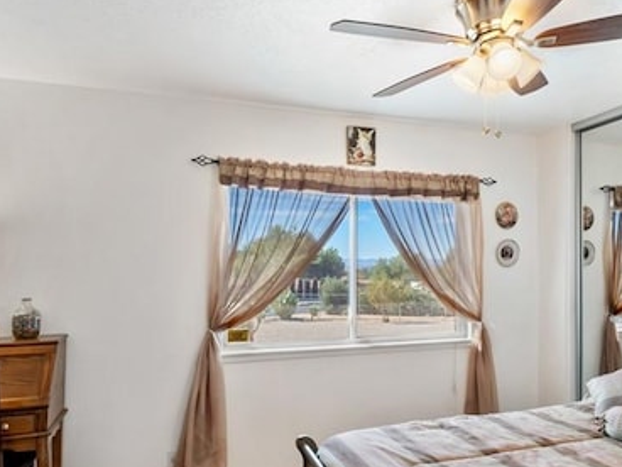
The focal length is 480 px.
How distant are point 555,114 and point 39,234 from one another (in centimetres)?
345

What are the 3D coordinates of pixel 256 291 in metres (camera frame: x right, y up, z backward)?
(-0.35, -0.40, -3.19)

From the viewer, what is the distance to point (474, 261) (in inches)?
140

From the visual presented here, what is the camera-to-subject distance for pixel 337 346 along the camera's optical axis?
3359 mm

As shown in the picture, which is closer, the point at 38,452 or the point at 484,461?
the point at 484,461

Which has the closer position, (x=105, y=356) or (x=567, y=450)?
(x=567, y=450)

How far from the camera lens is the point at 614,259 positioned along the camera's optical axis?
3221 mm

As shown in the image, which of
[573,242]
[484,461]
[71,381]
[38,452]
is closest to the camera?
[484,461]

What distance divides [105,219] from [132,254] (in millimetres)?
262

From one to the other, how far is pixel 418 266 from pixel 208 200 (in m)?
1.55

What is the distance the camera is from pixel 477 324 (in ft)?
11.7

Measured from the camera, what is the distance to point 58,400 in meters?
2.70

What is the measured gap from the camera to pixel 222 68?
2.75 meters

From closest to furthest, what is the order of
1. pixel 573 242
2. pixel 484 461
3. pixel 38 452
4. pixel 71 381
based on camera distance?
1. pixel 484 461
2. pixel 38 452
3. pixel 71 381
4. pixel 573 242

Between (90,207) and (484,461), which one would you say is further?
(90,207)

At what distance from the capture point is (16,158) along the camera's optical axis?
2938 millimetres

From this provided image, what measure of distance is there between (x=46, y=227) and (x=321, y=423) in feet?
7.02

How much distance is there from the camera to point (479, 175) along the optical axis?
370cm

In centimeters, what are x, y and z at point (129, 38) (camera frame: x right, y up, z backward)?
(-85, 91, -242)

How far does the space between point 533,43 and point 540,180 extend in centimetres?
238

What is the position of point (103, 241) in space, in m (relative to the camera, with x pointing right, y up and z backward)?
(-1.25, -0.06, -3.01)

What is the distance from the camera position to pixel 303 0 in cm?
203

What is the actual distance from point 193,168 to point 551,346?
9.81 feet
